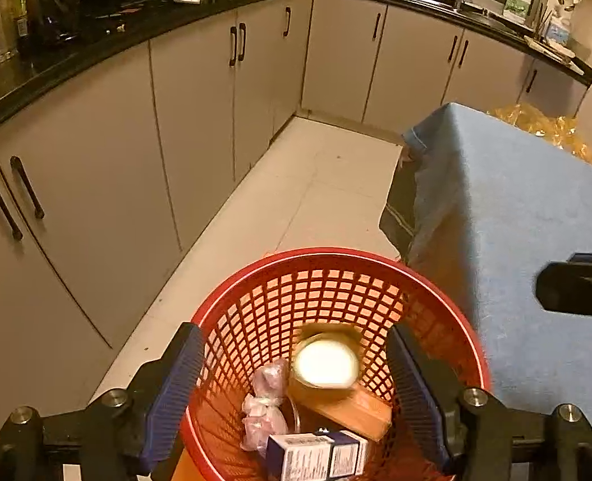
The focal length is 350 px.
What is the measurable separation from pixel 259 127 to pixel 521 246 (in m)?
1.231

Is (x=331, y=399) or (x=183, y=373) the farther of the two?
(x=331, y=399)

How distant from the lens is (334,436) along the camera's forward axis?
25.7cm

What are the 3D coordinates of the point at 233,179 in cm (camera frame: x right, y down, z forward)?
(-24.2, -23.8, 131.2)

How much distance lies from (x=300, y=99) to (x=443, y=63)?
30.90 inches

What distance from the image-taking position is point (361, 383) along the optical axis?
295 mm

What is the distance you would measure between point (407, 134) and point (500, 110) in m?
0.399

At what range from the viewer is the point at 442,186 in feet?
1.417

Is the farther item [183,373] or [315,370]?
[315,370]

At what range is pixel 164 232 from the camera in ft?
3.064

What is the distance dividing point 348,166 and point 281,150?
0.327m

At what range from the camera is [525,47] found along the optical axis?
1.122 metres

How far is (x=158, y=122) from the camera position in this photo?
719 mm

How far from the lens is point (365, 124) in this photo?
1.746 m

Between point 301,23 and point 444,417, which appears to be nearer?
point 444,417

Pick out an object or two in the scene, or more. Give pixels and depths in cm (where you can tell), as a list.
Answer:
- yellow tub (325, 365): 28.9 cm
- pink wrapper (264, 398): 27.8 cm
- brown box (362, 412): 27.2 cm
- red mesh basket (432, 314)
- blue-covered table (550, 224): 33.7 cm

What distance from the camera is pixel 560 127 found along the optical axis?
78.4cm

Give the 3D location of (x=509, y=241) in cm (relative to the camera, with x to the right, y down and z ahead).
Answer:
(21.8, 0.2, 30.4)
